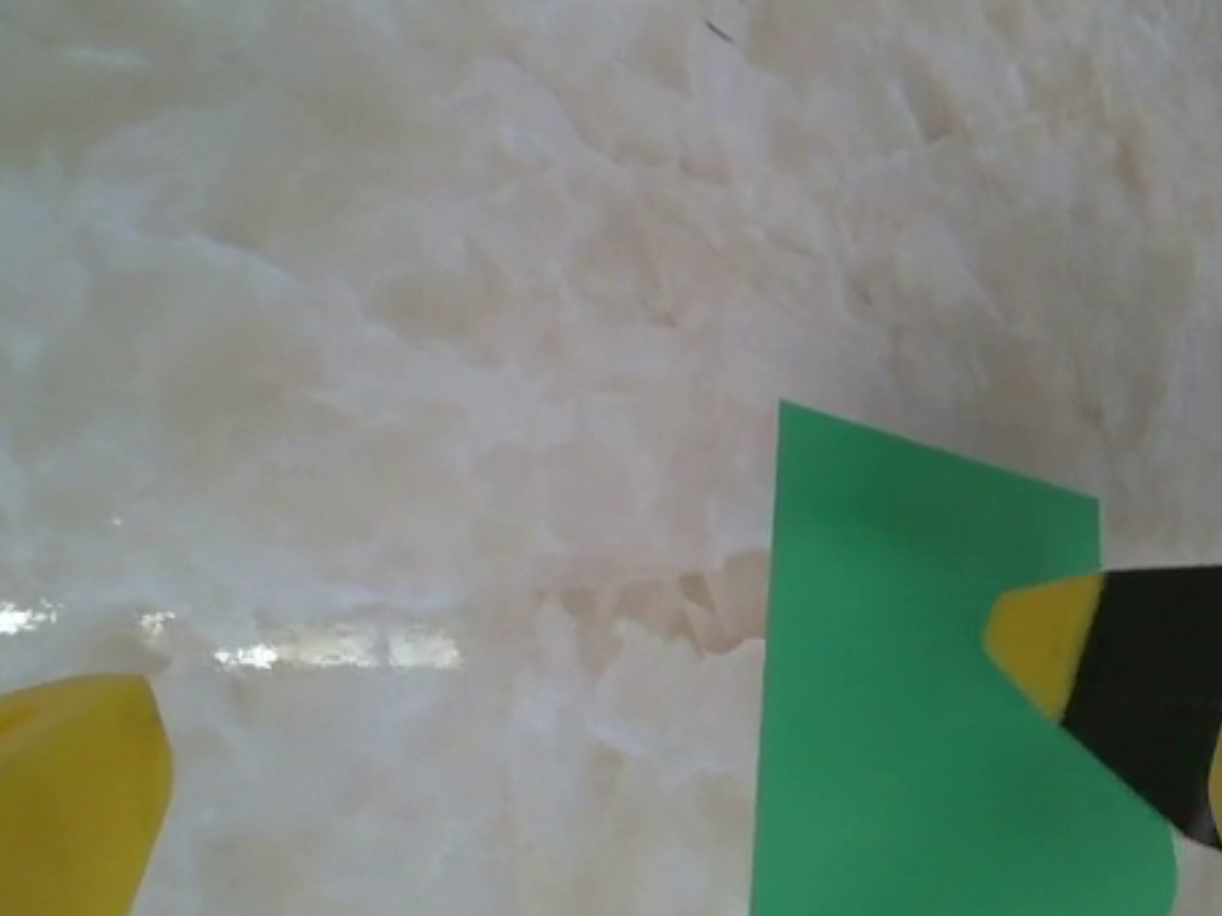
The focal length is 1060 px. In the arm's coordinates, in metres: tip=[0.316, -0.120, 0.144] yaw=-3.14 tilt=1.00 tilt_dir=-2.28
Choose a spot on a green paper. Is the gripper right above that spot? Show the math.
Green paper: pixel (944, 842)
Going straight down, the gripper lands at: (157, 662)
Error right in the picture ≈ 0.235 m
Error up in the picture ≈ -0.060 m
Picture right, in the arm's axes = (cos(yaw), sin(yaw)) = (cos(-3.14), sin(-3.14)) = (-1.000, -0.002)
Picture up, in the arm's axes = (-sin(yaw), cos(yaw)) = (0.002, -1.000)
Move = error right * picture right + error up * picture up = 0.235 * (-1.000, -0.002) + (-0.060) * (0.002, -1.000) = (-0.235, 0.060) m
Target = tip + move = (0.316, -0.120) + (-0.235, 0.060) = (0.081, -0.060) m
Length of the move = sqrt((-0.235)^2 + 0.060^2) = 0.243 m
Lined up (within 0.02 m)? 0.243 >= 0.02, so no
